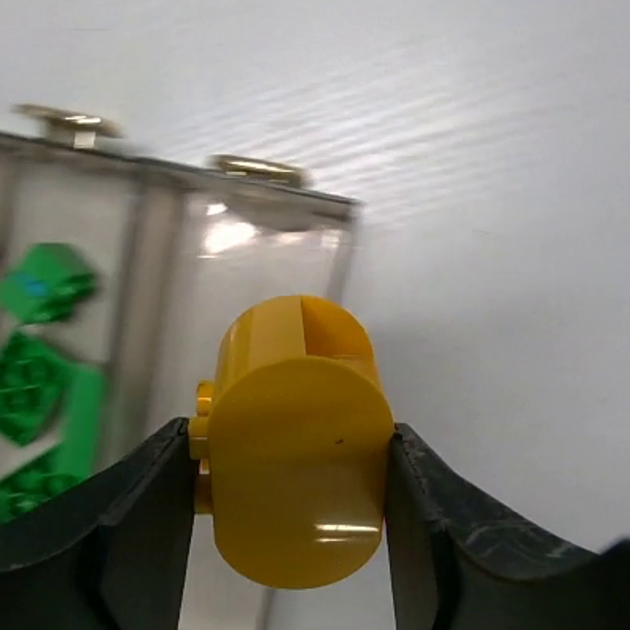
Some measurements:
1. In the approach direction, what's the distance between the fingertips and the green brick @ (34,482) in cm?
6.0
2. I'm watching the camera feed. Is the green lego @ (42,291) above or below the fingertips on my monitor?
above
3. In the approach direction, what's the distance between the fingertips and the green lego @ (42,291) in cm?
10.6
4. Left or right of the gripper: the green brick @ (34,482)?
left
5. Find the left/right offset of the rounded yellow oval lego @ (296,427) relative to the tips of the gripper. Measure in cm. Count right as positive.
0.2
